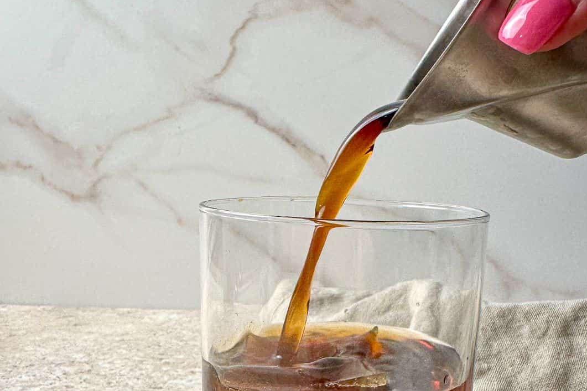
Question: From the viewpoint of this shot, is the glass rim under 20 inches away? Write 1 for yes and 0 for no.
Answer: 1

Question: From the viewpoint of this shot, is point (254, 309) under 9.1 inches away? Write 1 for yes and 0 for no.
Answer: 0

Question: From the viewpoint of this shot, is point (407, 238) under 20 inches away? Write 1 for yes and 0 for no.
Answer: 1

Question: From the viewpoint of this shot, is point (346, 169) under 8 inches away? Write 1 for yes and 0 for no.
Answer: 0

